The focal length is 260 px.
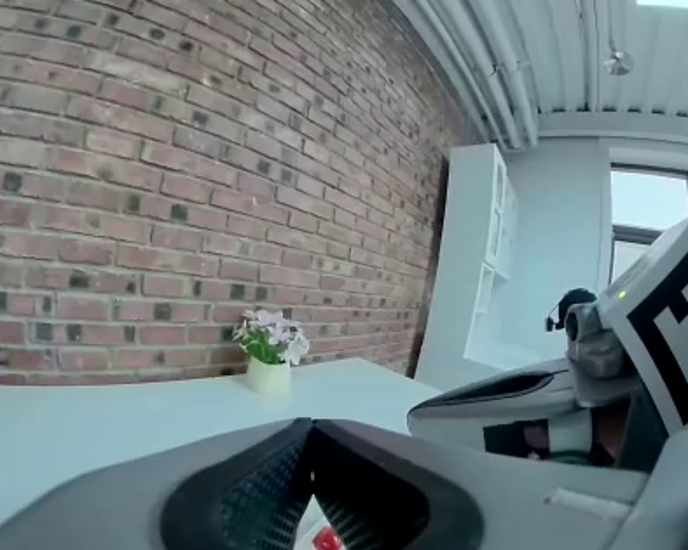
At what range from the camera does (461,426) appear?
125 millimetres

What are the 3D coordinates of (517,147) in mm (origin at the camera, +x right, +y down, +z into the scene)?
(1625, -1183, 2169)

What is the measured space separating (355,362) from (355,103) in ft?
3.182

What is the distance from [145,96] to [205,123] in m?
0.147

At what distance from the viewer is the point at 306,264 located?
81.7cm

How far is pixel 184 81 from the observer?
0.467 m

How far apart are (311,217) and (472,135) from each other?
1.910 meters

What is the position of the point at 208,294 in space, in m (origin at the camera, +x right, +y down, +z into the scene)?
(-0.328, 0.044, 0.586)

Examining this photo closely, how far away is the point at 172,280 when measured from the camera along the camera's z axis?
1.690ft

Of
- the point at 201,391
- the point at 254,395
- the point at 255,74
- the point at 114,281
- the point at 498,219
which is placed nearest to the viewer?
the point at 114,281

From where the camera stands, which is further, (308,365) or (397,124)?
(397,124)

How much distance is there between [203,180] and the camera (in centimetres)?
54.5

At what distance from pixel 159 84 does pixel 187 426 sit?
0.714m

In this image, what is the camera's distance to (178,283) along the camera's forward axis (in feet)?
1.731

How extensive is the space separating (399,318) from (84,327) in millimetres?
1232

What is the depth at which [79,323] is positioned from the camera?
0.367 m

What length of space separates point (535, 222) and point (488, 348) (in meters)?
1.240

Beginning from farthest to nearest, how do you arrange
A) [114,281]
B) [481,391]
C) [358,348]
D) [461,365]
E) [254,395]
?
[461,365], [358,348], [254,395], [114,281], [481,391]

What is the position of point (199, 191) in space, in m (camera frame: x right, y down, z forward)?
(-0.326, -0.200, 0.542)

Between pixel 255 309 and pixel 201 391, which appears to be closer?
pixel 201 391

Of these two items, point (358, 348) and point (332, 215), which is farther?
point (358, 348)

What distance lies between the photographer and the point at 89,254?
37.8 centimetres

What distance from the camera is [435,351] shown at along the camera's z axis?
1.377 meters
